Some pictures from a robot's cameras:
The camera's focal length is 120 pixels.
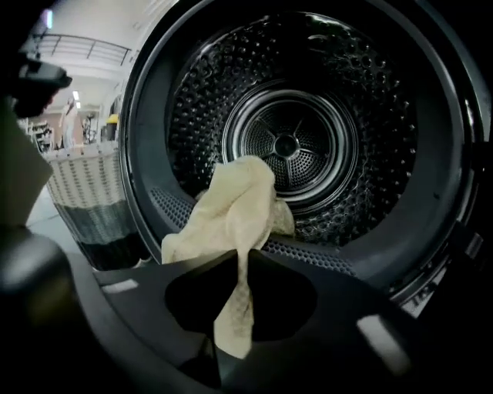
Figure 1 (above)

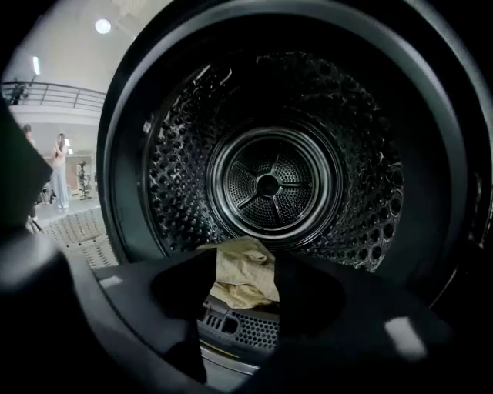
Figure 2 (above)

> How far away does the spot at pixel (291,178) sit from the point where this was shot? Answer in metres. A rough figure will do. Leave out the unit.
0.44
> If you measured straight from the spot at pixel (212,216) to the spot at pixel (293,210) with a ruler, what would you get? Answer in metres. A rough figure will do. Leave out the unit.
0.36
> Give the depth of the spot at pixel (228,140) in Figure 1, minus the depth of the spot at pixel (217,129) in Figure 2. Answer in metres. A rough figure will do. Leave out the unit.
0.09
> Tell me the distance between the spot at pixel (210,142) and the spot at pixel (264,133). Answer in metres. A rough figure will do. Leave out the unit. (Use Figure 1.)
0.23
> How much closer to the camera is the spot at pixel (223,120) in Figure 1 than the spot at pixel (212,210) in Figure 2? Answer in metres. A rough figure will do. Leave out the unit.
0.09
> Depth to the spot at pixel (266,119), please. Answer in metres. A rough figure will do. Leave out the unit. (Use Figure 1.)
0.44
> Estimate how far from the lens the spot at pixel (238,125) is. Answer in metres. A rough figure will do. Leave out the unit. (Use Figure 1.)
0.47
